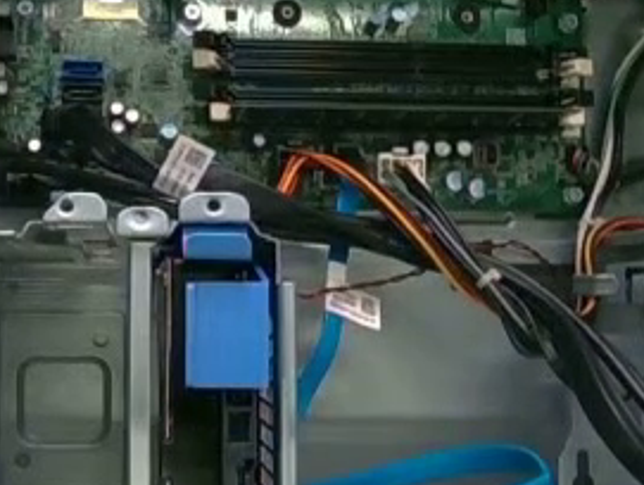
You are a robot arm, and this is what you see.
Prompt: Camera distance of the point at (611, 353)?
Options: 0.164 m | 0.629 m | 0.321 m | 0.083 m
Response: 0.321 m

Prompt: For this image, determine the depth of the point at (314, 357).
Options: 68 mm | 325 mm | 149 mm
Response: 325 mm

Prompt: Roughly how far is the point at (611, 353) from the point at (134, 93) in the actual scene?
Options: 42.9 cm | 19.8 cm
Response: 19.8 cm

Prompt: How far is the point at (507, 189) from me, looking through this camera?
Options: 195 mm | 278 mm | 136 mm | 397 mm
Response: 397 mm

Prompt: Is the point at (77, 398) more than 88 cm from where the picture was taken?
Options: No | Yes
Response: No

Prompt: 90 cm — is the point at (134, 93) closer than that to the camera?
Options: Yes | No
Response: Yes

